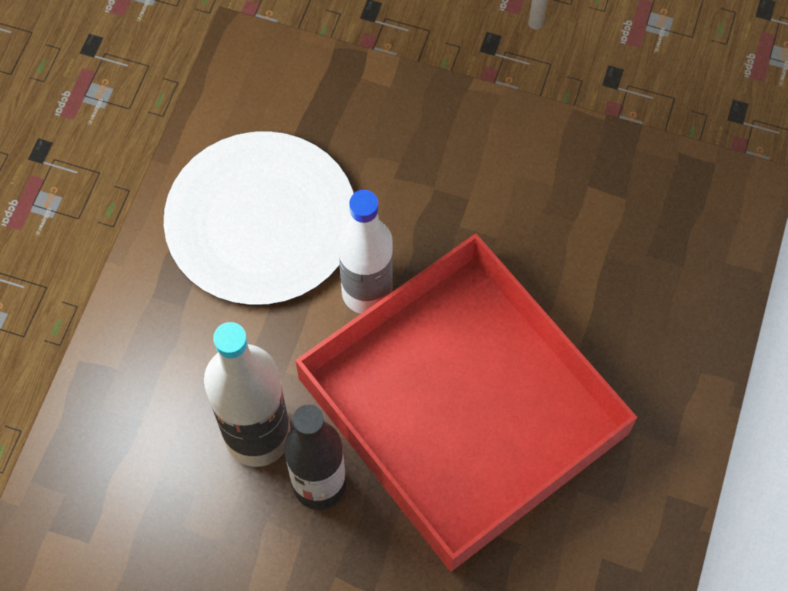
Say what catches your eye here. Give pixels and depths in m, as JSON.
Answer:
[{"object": "bin", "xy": [464, 399], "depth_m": 1.634}, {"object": "bottle", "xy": [365, 254], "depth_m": 1.539}]

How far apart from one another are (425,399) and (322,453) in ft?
0.747

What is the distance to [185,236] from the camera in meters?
1.702

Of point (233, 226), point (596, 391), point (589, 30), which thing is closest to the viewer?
point (596, 391)

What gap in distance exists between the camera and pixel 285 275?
1689mm

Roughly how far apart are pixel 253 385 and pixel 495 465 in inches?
13.14

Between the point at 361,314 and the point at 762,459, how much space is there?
47.8cm

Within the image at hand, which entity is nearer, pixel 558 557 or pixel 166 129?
pixel 558 557

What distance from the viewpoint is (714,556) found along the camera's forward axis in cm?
150.0

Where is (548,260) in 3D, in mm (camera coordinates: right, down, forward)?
(185, -42, 1707)

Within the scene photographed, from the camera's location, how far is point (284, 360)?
1656 millimetres

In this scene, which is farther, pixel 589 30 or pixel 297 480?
pixel 589 30

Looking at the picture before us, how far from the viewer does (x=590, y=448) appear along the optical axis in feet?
5.087

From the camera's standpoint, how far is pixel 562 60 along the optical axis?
260.7 centimetres

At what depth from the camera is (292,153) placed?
5.726 feet

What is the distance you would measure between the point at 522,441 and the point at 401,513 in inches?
6.34

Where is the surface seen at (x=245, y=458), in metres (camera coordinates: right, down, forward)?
(-0.165, 0.181, 1.580)

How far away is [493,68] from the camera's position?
8.531 feet
